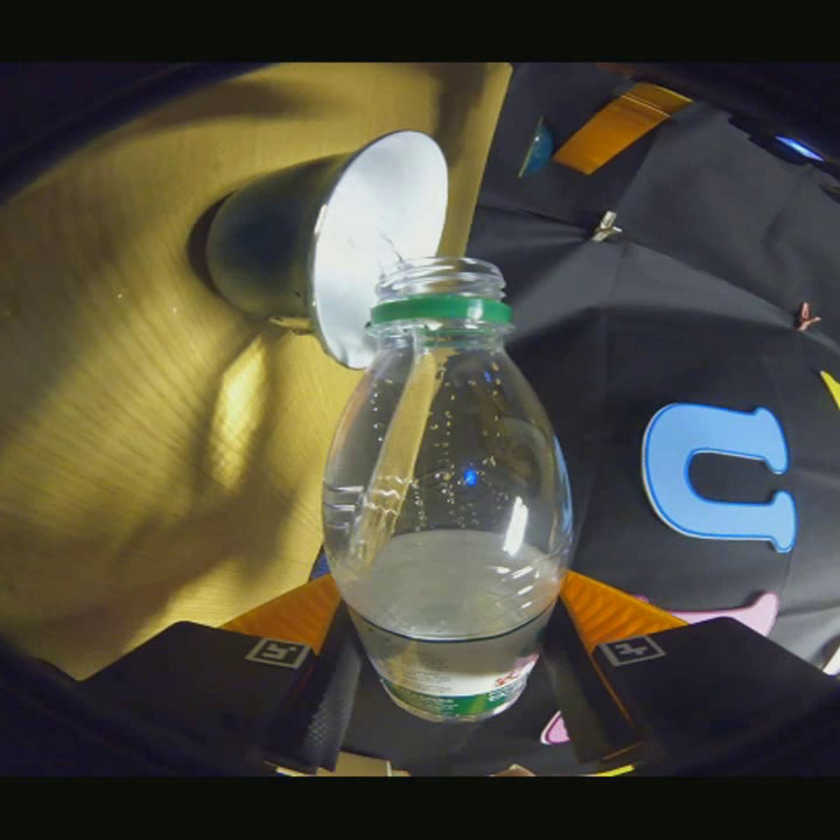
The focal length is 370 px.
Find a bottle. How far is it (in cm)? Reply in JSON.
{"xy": [445, 474], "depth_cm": 7.7}
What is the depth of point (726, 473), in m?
0.46
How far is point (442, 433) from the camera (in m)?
0.08
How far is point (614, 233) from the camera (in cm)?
46.0
